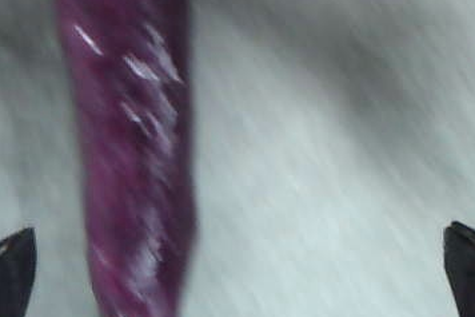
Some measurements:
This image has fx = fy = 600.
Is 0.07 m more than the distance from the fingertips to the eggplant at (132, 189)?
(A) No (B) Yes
B

